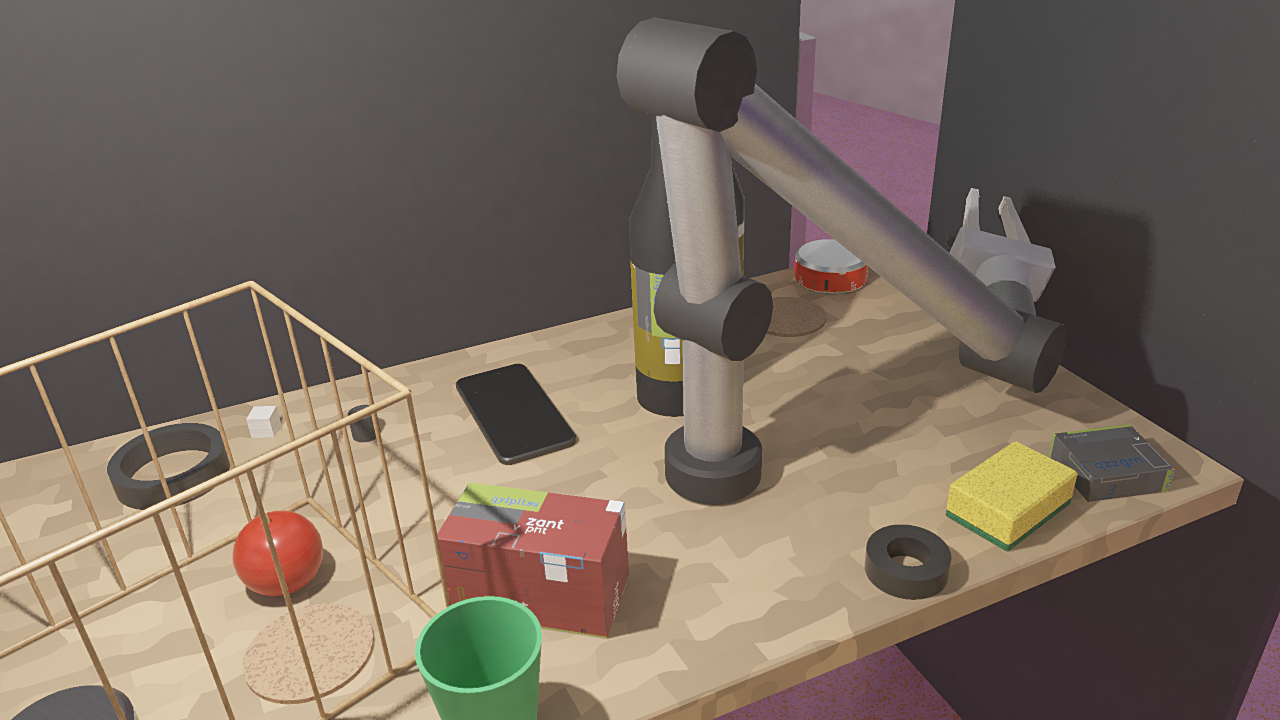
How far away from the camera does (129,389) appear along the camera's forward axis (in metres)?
0.710

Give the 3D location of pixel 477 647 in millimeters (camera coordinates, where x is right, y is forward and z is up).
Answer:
(-105, 642, -186)

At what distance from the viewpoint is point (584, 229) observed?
1300mm

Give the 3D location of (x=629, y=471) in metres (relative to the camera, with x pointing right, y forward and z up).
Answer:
(-0.009, 0.876, -0.098)

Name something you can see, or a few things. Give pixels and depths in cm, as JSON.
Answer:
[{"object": "phone", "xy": [515, 414], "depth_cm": 94.4}, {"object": "box", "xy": [1112, 462], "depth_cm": 82.1}]

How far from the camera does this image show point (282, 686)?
0.679 m

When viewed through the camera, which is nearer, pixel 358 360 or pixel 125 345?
pixel 358 360

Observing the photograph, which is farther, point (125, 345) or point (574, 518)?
point (125, 345)

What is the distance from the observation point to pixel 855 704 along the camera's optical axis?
1.529 meters

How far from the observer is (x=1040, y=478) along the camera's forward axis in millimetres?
793

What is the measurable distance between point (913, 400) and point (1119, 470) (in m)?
0.199

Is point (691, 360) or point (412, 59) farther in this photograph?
point (412, 59)

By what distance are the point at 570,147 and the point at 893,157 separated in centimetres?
257.2

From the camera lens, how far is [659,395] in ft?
3.073

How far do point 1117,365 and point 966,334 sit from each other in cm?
32.3

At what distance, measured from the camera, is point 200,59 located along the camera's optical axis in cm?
102.1

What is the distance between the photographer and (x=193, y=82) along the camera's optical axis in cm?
102.8

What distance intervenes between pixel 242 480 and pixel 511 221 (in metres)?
0.500
